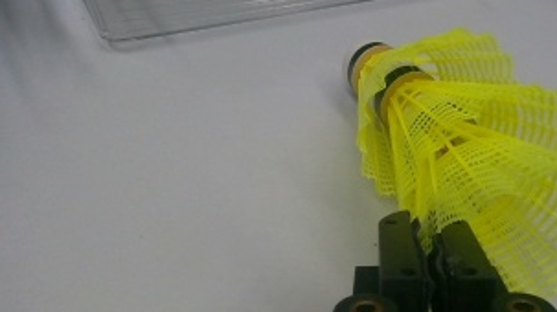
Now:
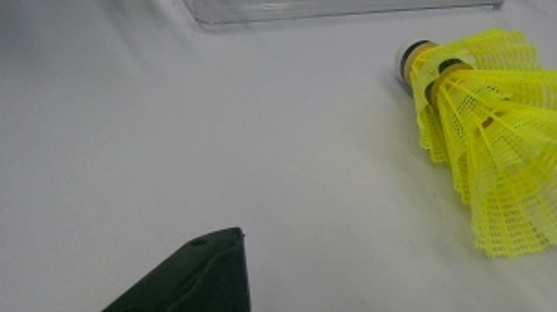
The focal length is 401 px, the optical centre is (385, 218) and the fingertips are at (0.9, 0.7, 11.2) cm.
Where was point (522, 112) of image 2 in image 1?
[485, 143]
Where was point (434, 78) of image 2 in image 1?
[381, 89]
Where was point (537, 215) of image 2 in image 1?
[508, 268]
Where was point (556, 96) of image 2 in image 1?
[534, 119]
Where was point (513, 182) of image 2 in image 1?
[476, 227]
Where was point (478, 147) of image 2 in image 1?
[426, 186]
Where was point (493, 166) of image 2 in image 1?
[436, 216]
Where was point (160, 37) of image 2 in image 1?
[58, 62]
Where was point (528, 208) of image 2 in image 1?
[499, 257]
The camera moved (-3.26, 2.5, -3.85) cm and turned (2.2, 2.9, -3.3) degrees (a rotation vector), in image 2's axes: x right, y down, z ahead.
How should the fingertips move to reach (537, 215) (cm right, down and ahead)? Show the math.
In image 1: (508, 268)
Lens distortion: small
Corrected for the turn = (508, 268) rotated by (-2.2, -2.9, 3.3) degrees = (483, 289)
Disparity in y = 289 − 215 = 74 px
Pixels from centre = 289 − 218 = 71 px
Depth = (focal length × move down − pixels from centre × move ahead) ÷ disparity = (401 × 2.5 − 71 × (-3.85)) ÷ 74 = (1002.5 − (-273.35)) ÷ 74 = 1275.85 ÷ 74 = 17.2 cm
Right of the camera = (x − centre x) × depth ÷ focal length = (537 − 385) × 17.2 ÷ 401 = 6.5 cm
Down from the camera = (y − centre y) × depth ÷ focal length = (215 − 218) × 17.2 ÷ 401 = -0.1 cm
Offset = (right, down, depth) − fingertips = (6.5, -0.1, 17.2) − (0.9, 0.7, 11.2) = (5.6, -0.8, 6.0) cm
Would closing now pinch that exact spot? no
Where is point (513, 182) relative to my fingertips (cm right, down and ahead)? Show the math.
In image 1: (476, 227)
Lens distortion: small
Corrected for the turn = (476, 227) rotated by (-2.2, -2.9, 3.3) degrees = (454, 247)
Disparity in y = 247 − 182 = 65 px
Pixels from centre = 247 − 218 = 29 px
Depth = (focal length × move down − pixels from centre × move ahead) ÷ disparity = (401 × 2.5 − 29 × (-3.85)) ÷ 65 = (1002.5 − (-111.65)) ÷ 65 = 1114.15 ÷ 65 = 17.1 cm
Right of the camera = (x − centre x) × depth ÷ focal length = (513 − 385) × 17.1 ÷ 401 = 5.5 cm
Down from the camera = (y − centre y) × depth ÷ focal length = (182 − 218) × 17.1 ÷ 401 = -1.5 cm
Offset = (right, down, depth) − fingertips = (5.5, -1.5, 17.1) − (0.9, 0.7, 11.2) = (4.6, -2.2, 5.9) cm
Would closing now pinch that exact spot? no
